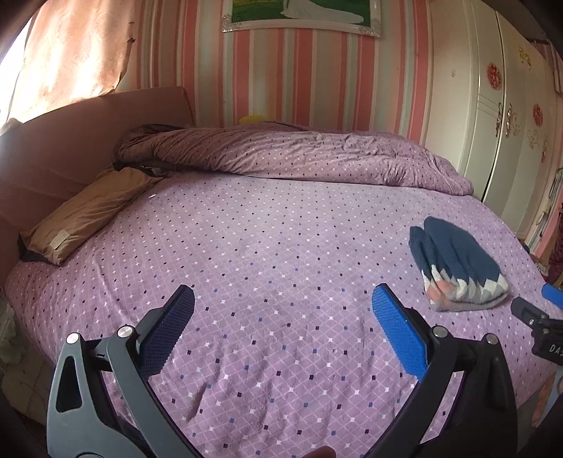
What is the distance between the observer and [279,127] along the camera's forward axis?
124.0cm

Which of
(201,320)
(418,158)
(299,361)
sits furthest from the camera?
(418,158)

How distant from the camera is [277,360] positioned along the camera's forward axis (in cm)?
30.8

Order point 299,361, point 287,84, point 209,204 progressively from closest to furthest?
point 299,361 < point 209,204 < point 287,84

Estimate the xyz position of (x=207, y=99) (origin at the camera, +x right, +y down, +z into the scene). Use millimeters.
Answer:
(-682, -1151, 1667)

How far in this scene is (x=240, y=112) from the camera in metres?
1.73

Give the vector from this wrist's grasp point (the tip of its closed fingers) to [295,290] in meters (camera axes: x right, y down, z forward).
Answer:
(0.030, 0.101, 0.313)

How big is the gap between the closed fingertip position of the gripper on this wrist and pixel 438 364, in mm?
100

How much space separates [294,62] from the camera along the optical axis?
1.43 m

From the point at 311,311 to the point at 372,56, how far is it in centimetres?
194.6

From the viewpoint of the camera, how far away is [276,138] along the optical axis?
1002 mm

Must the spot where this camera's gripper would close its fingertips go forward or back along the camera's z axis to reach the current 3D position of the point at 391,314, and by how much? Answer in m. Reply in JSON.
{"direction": "back", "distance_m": 0.040}

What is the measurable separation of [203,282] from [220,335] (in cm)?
13.9

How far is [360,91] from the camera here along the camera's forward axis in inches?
58.86

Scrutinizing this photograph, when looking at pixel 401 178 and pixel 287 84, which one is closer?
pixel 401 178

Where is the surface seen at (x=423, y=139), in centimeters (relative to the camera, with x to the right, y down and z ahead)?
(132.1, -80.1, 159.2)

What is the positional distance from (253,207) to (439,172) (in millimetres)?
1041

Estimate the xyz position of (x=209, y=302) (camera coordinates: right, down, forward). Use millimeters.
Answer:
(-143, 153, 400)

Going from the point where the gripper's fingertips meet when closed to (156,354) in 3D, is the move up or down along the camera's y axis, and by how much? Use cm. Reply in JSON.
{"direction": "down", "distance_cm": 1.7}

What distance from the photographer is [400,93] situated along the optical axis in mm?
1429

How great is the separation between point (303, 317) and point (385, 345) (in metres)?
0.17

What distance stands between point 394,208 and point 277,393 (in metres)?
0.75

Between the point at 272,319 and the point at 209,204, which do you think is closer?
the point at 272,319

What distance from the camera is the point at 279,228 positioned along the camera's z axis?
2.100 feet

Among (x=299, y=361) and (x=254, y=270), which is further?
(x=254, y=270)

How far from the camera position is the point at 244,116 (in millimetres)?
1743

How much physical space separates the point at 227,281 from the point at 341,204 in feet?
1.66
